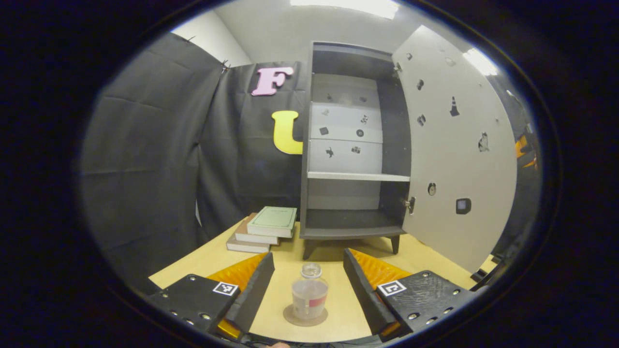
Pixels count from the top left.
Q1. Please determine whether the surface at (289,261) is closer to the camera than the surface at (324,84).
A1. yes

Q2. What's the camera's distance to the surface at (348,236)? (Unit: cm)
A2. 44.6 centimeters

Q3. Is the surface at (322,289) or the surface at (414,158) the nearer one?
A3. the surface at (322,289)

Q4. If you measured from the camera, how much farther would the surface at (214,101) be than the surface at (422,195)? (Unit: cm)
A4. 51.2 centimeters

